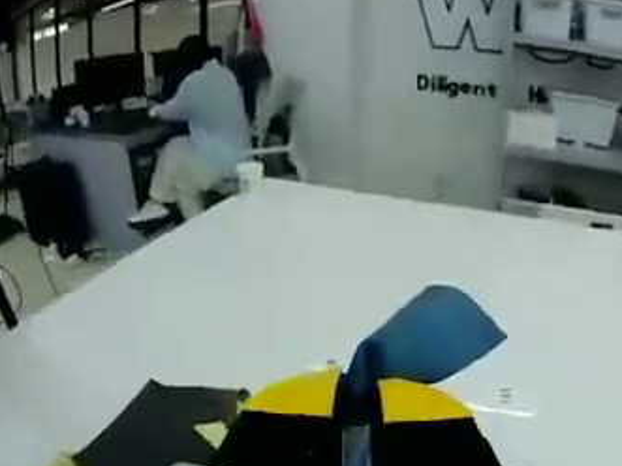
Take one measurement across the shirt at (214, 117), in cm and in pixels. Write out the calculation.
True size ~ 38.6 cm
Edge pixels: (192, 142), (239, 90)
Size in the image = sqrt((239 - 192)**2 + (142 - 90)**2) = 70 px
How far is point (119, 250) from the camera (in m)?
2.16
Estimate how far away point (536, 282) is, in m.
0.65
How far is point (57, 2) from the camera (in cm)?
400.5
